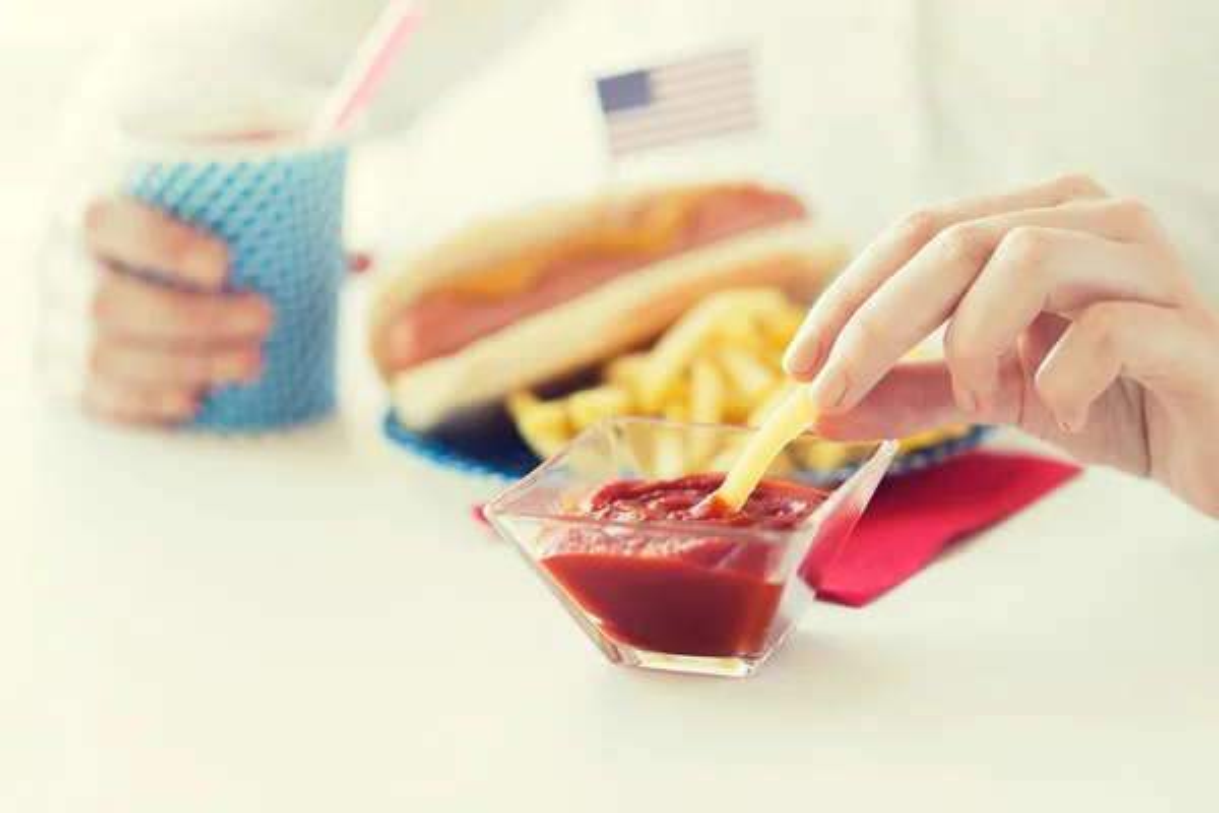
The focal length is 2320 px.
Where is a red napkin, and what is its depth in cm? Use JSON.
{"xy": [933, 517], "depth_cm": 65.0}
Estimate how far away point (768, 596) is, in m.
0.55
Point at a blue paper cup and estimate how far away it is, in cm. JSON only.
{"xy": [263, 259], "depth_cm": 73.2}
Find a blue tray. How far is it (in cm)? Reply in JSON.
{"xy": [523, 460], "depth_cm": 69.6}
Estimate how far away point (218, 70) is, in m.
0.83
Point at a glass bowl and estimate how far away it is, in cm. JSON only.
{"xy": [679, 559], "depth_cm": 54.0}
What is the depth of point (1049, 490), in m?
0.68
